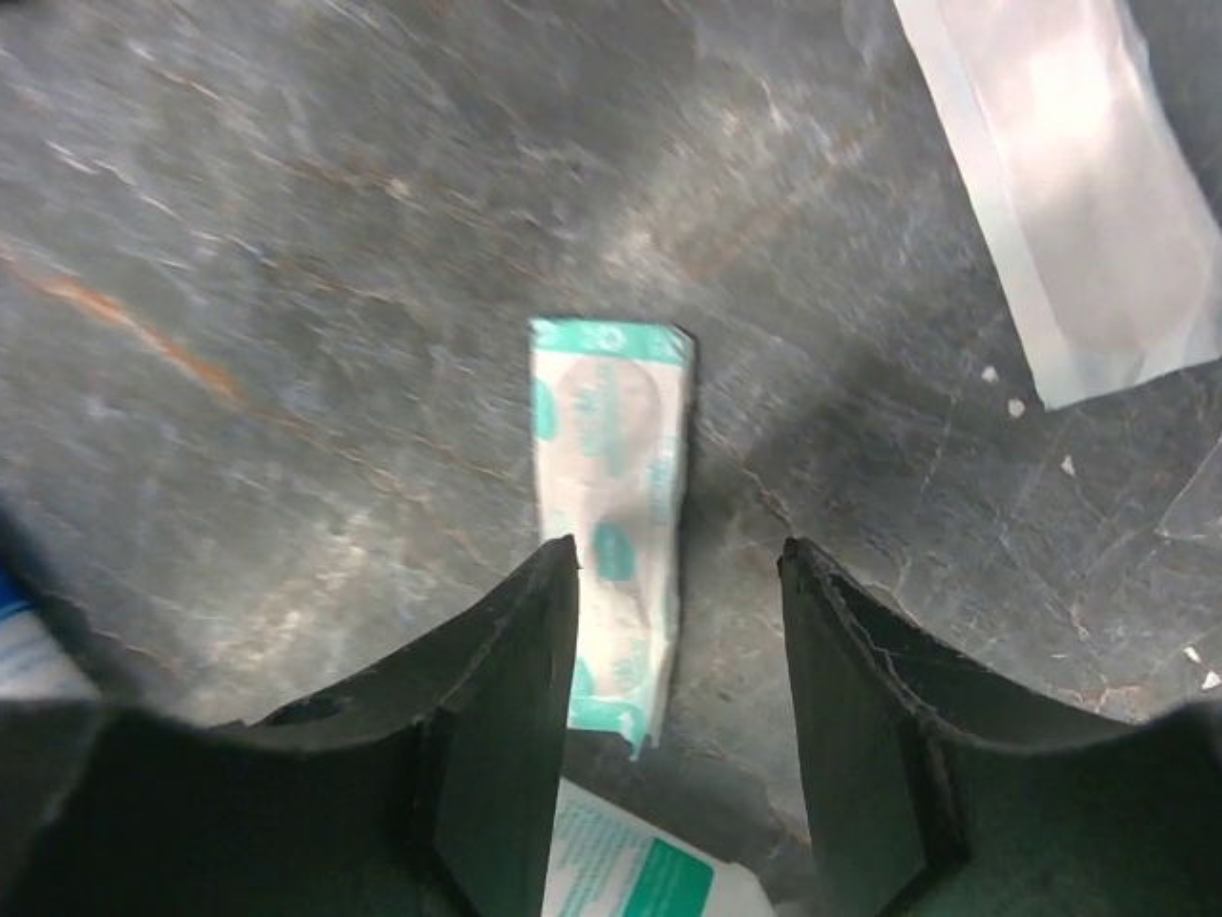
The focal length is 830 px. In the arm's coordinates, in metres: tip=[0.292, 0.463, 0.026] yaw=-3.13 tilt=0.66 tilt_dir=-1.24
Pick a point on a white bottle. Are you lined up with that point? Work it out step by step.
White bottle: pixel (627, 870)
Where the gripper would land if lowered vertically: (696, 528)
Error right in the image ≈ -0.008 m
Error up in the image ≈ -0.062 m
Image right, in the arm's axes = (cos(yaw), sin(yaw)) = (cos(-3.13), sin(-3.13)) = (-1.000, -0.012)
Image up, in the arm's axes = (-sin(yaw), cos(yaw)) = (0.012, -1.000)
Move = error right · image right + error up · image up = -0.008 · (-1.000, -0.012) + (-0.062) · (0.012, -1.000) = (0.007, 0.062) m
Goal = tip + move = (0.292, 0.463) + (0.007, 0.062) = (0.299, 0.525) m
Length of the move = √(0.007² + 0.062²) = 0.062 m
Lined up (within 0.02 m)? 0.062 ≥ 0.02, so no
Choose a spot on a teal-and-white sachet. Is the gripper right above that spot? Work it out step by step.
Teal-and-white sachet: pixel (610, 363)
Where the gripper would land if lowered vertically: (696, 528)
Error right in the image ≈ -0.016 m
Error up in the image ≈ 0.032 m
Image right, in the arm's axes = (cos(yaw), sin(yaw)) = (cos(-3.13), sin(-3.13)) = (-1.000, -0.012)
Image up, in the arm's axes = (-sin(yaw), cos(yaw)) = (0.012, -1.000)
Move = error right · image right + error up · image up = -0.016 · (-1.000, -0.012) + 0.032 · (0.012, -1.000) = (0.016, -0.032) m
Goal = tip + move = (0.292, 0.463) + (0.016, -0.032) = (0.308, 0.431) m
Length of the move = √(0.016² + (-0.032)²) = 0.036 m
Lined up (within 0.02 m)? 0.036 ≥ 0.02, so no
